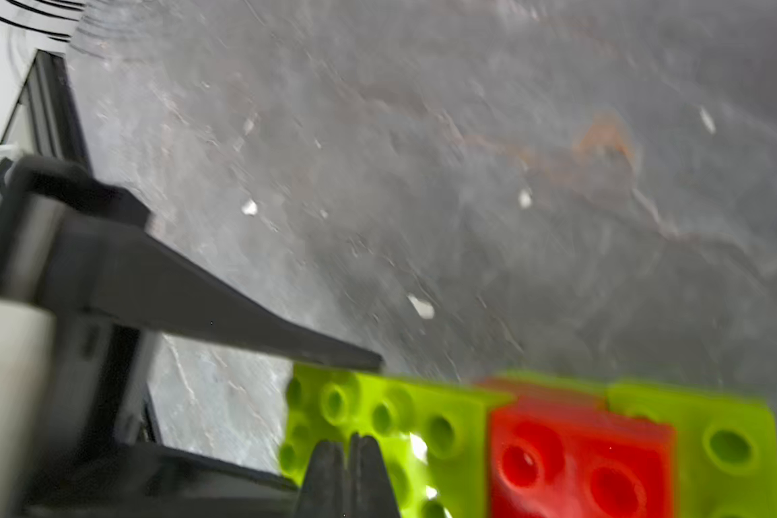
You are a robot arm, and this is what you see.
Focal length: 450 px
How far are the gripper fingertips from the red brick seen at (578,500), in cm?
It's 4.5 cm.
